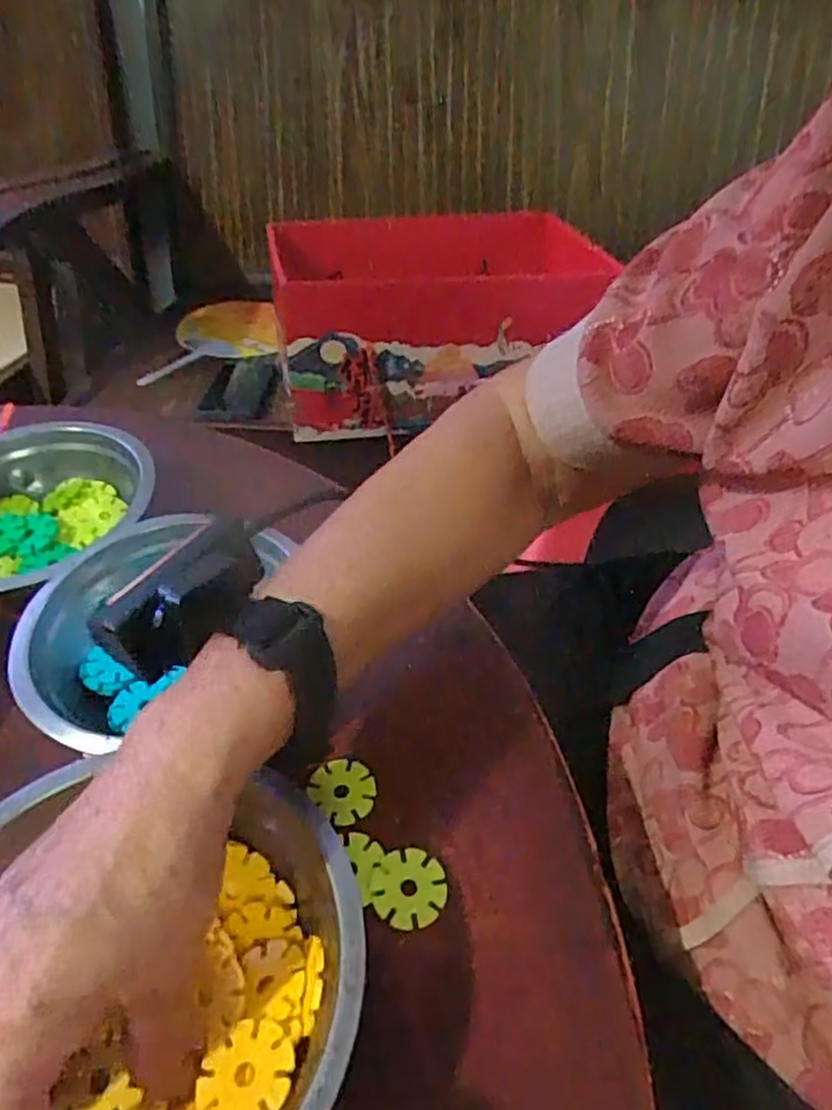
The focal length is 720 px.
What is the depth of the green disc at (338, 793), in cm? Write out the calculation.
Edge pixels: (323, 764), (367, 817)
True size ~ 3.2 cm
Size in pixels = sqrt((367 - 323)**2 + (817 - 764)**2) = 69 px
Distance = focal length * true size / size in pixels = 720 * 3.2 / 69 = 33.4 cm
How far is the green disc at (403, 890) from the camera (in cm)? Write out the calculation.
Edge pixels: (409, 847), (409, 932)
True size ~ 3.5 cm
Size in pixels = 932 - 847 = 85 px
Distance = focal length * true size / size in pixels = 720 * 3.5 / 85 = 29.6 cm
